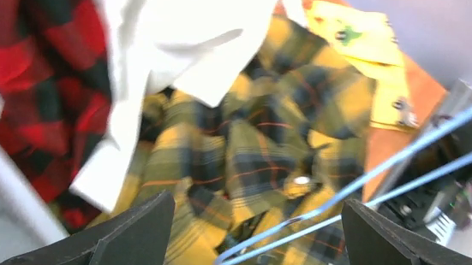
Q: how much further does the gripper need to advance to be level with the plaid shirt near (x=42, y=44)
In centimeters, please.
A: 16.9 centimetres
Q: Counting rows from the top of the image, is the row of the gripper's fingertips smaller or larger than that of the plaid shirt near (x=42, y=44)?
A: larger
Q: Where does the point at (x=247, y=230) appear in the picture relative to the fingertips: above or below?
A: below
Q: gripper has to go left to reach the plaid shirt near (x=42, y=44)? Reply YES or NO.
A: YES
